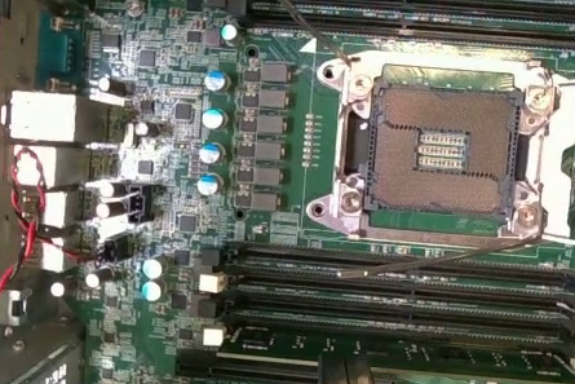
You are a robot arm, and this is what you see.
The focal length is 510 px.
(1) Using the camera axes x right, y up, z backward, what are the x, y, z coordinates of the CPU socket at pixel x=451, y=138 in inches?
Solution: (2.3, 0.6, -8.1)
